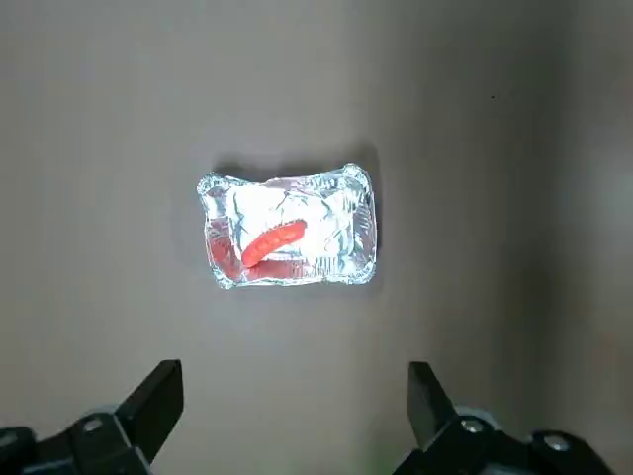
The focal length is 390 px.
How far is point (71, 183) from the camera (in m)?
0.54
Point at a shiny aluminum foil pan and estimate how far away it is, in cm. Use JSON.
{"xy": [351, 198], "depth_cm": 51.4}
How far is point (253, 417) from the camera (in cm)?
61.0
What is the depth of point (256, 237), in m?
0.54
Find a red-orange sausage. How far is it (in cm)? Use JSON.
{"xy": [274, 243], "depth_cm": 53.2}
